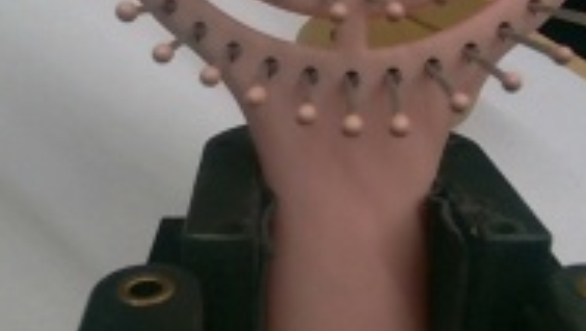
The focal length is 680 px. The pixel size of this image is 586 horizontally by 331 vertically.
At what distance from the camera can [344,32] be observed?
84 mm

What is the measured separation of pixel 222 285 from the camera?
74 millimetres

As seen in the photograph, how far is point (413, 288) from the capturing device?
8.6 centimetres

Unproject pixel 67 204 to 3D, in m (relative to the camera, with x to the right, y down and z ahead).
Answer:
(-0.069, 0.012, 0.207)

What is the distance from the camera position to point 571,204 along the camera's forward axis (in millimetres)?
308

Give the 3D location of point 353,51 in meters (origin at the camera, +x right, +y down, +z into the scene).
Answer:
(0.007, -0.014, 0.083)

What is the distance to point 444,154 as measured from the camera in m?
0.10

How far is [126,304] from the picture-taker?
66mm

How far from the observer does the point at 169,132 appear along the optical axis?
251 mm

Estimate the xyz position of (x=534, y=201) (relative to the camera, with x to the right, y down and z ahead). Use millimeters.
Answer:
(105, 15, 298)

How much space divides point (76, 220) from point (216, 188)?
0.13 metres

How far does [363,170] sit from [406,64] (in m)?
0.01

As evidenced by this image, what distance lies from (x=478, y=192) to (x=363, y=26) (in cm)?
2.5

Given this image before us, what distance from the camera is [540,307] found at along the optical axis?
72mm

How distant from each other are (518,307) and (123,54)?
23.5cm

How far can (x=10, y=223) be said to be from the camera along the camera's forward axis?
194mm

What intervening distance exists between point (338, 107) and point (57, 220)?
141 mm
